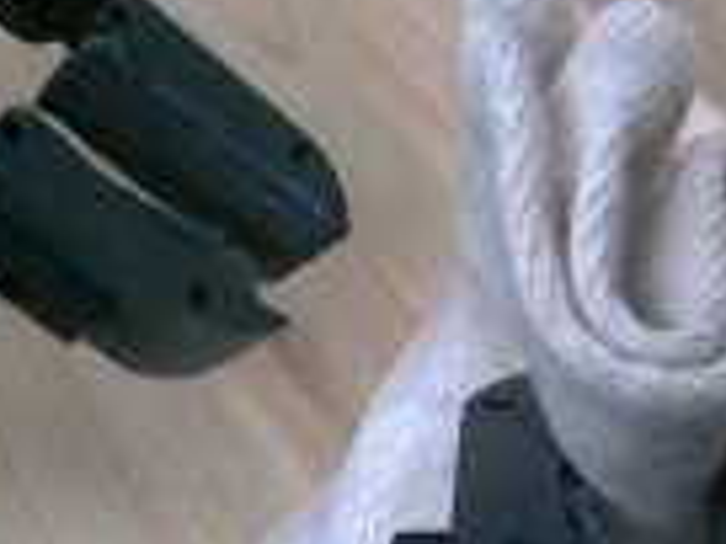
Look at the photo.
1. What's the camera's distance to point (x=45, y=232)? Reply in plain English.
The camera is 13.9 centimeters from point (x=45, y=232).
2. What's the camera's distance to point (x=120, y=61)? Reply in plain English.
About 14.6 centimeters.
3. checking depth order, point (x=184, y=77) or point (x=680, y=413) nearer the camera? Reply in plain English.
That's point (x=680, y=413).
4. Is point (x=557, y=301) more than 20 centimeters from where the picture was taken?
No.
